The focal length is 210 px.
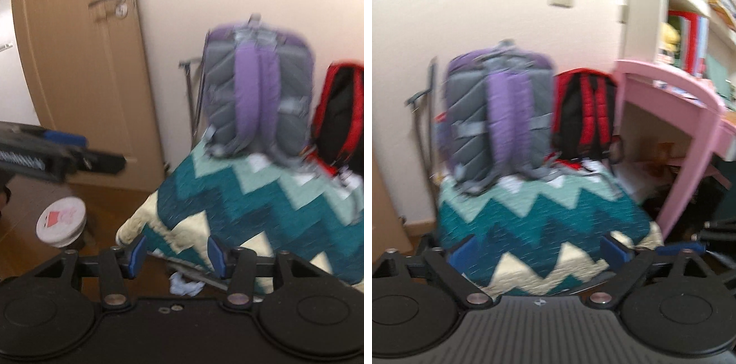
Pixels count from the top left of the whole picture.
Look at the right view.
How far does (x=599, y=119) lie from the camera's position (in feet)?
2.416

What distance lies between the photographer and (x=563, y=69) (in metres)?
0.685

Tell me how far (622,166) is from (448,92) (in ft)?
2.744

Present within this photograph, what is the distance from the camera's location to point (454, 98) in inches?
17.41

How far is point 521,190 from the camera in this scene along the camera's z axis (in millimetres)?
639

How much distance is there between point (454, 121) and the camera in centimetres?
47.9

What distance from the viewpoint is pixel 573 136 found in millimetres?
730

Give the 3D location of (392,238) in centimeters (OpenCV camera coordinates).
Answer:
(-68.8, 24.1, 68.2)

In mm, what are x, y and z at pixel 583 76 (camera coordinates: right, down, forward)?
(108, -369, 672)

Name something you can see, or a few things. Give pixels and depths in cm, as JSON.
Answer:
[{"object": "pink bench", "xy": [682, 98], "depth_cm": 50.7}]

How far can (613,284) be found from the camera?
71 millimetres

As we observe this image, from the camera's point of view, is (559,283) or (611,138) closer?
(559,283)

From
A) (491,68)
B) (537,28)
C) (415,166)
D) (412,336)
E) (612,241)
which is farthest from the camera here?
(415,166)

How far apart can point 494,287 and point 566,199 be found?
0.327 meters

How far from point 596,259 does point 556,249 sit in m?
0.114

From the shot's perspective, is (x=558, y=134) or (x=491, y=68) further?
(x=558, y=134)

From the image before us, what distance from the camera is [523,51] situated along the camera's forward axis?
1.456 ft

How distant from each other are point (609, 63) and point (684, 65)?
31.7cm
